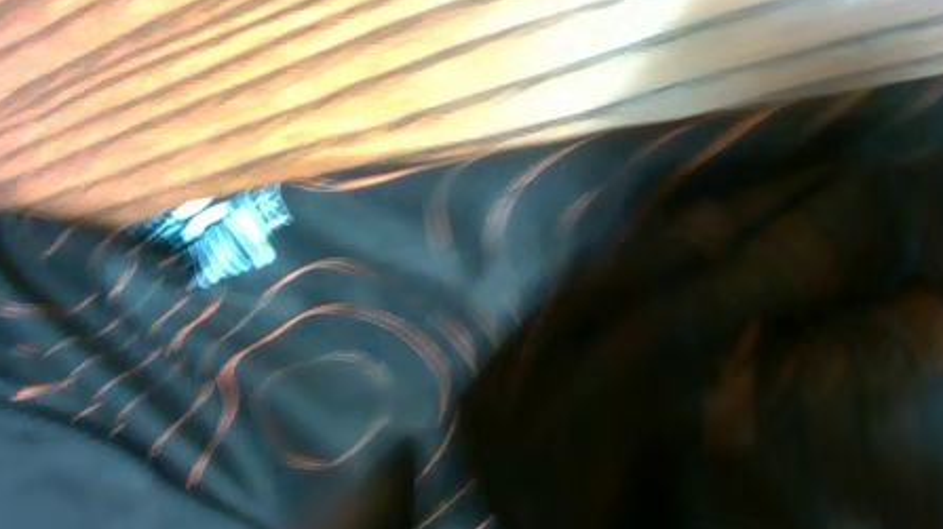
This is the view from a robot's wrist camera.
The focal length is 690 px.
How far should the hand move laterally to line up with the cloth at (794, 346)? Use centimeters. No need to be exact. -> right: 5 centimeters
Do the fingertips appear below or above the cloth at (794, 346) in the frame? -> below
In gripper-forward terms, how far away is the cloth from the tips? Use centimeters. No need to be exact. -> 4 centimeters
